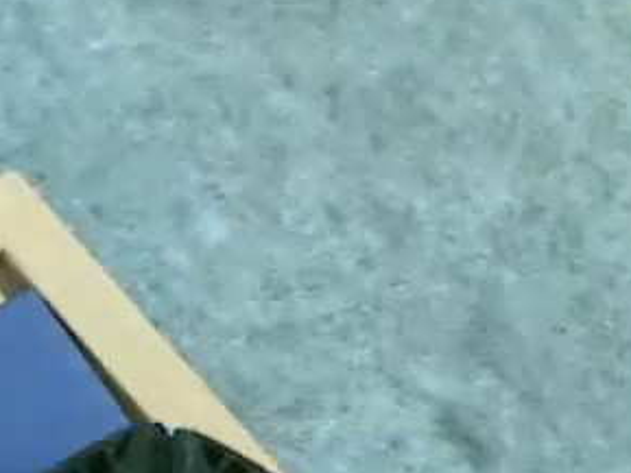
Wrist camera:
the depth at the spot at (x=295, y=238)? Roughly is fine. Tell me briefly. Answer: In camera coordinates, the spot at (x=295, y=238) has a depth of 17 centimetres.
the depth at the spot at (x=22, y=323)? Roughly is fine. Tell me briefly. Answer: In camera coordinates, the spot at (x=22, y=323) has a depth of 14 centimetres.
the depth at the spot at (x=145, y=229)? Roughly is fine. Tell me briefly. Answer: In camera coordinates, the spot at (x=145, y=229) has a depth of 16 centimetres.
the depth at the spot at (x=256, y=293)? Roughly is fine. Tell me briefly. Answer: In camera coordinates, the spot at (x=256, y=293) has a depth of 16 centimetres.
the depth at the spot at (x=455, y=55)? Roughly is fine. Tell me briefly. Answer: In camera coordinates, the spot at (x=455, y=55) has a depth of 19 centimetres.
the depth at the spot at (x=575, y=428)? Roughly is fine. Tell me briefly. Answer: In camera coordinates, the spot at (x=575, y=428) has a depth of 17 centimetres.
